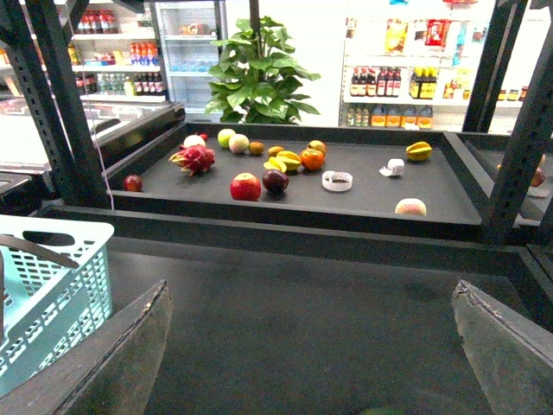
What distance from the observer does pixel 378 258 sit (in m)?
0.810

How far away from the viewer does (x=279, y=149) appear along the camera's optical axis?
138.5cm

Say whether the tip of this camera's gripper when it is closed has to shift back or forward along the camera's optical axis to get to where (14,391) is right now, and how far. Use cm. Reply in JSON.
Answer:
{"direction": "back", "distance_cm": 4.1}

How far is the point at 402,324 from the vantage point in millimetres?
660

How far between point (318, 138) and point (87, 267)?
122.9 centimetres

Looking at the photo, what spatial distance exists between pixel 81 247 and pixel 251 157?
90.7 cm

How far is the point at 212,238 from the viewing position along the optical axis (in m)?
0.873

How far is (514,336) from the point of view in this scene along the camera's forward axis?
75 millimetres

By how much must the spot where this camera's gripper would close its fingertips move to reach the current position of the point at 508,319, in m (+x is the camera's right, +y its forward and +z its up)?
(0.046, -0.022, -0.002)

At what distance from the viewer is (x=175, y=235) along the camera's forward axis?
2.920ft

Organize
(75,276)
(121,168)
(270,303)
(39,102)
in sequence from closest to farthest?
(75,276) < (270,303) < (39,102) < (121,168)

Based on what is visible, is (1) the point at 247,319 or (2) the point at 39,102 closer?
(1) the point at 247,319

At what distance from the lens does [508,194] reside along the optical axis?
747mm

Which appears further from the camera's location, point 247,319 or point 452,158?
point 452,158

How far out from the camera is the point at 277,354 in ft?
1.997

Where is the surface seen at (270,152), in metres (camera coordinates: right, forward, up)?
(-0.024, 1.372, 0.236)

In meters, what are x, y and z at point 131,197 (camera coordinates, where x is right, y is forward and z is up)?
(-0.416, 0.984, 0.041)

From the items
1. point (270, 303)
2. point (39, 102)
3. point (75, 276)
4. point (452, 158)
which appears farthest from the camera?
point (452, 158)

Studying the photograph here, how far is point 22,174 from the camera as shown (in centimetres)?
96.7

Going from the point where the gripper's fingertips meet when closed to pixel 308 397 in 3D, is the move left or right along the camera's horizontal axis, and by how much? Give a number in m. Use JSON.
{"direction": "right", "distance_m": 0.043}

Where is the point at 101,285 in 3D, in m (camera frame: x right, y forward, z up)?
(-0.302, 0.589, -0.127)

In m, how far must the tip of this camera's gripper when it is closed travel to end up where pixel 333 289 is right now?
0.672

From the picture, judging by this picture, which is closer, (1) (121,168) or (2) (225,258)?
(2) (225,258)

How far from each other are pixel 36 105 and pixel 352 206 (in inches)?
34.36

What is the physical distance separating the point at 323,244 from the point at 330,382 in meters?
0.331

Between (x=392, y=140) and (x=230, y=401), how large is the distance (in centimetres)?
130.6

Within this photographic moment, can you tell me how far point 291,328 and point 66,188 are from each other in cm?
71.8
